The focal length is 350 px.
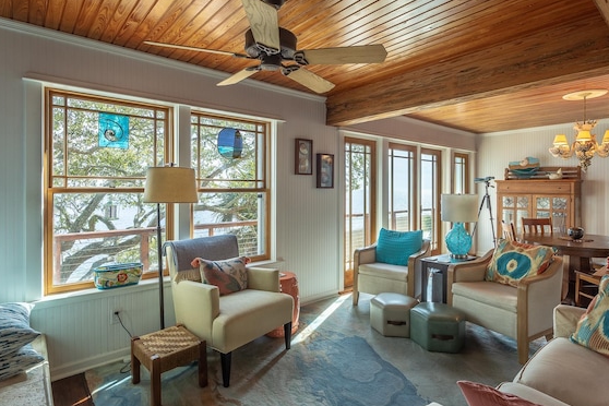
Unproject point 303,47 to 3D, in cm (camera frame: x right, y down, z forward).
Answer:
(0, -120, 266)

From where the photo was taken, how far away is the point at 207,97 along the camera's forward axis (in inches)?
129

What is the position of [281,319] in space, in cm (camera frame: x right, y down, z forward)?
(-19, 95, 289)

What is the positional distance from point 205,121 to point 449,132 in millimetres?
4454

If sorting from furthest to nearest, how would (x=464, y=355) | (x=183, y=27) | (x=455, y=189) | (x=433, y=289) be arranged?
(x=455, y=189) → (x=433, y=289) → (x=464, y=355) → (x=183, y=27)

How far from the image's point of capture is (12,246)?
8.10 ft

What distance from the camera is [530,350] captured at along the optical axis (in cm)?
294

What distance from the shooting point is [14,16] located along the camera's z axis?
2310mm

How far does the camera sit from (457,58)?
2.89 m

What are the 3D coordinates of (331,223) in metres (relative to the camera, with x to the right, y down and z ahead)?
(0.34, 0.25, 4.35)

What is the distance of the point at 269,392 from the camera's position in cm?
238

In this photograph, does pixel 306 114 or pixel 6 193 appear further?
pixel 306 114

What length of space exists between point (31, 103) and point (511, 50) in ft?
11.5

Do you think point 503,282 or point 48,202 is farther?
point 503,282

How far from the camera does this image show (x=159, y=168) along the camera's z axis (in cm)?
258

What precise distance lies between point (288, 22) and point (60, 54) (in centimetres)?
170

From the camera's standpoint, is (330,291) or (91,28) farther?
(330,291)

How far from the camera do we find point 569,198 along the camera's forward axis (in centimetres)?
510

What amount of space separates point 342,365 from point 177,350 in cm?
121

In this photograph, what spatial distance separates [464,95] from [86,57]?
3.01m

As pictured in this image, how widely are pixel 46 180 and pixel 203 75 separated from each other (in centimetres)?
153

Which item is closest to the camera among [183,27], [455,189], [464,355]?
[183,27]

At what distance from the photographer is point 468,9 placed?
2.08 m
